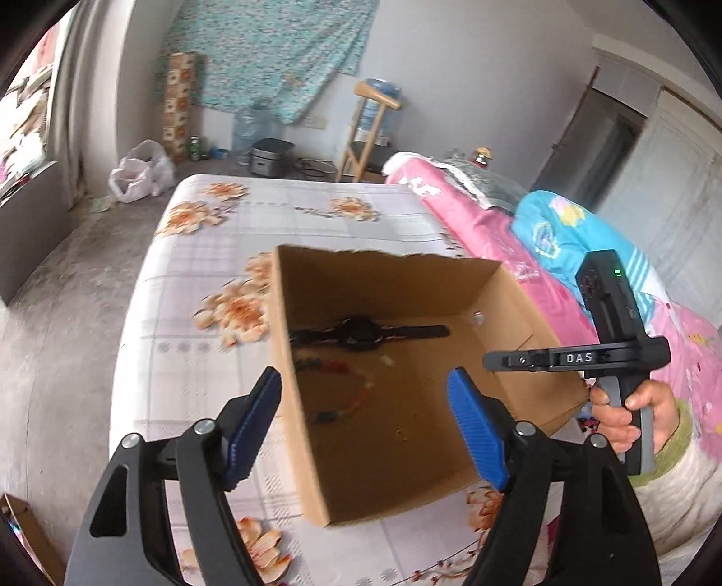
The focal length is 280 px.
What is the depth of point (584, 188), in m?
1.99
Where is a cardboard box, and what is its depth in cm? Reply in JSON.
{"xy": [400, 454], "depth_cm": 25.0}
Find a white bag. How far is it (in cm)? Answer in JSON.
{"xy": [146, 169], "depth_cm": 101.5}
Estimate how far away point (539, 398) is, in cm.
28.1
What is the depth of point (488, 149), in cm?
97.3
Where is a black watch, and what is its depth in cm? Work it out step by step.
Position in the image: (357, 332)
Opposite edges: (369, 318), (369, 350)
Size in pixels = 350 − 318 = 32 px
Actual size ≈ 4.0 cm
Distance = focal length × actual size ÷ size in pixels = 280 × 4.0 ÷ 32 = 35.0 cm
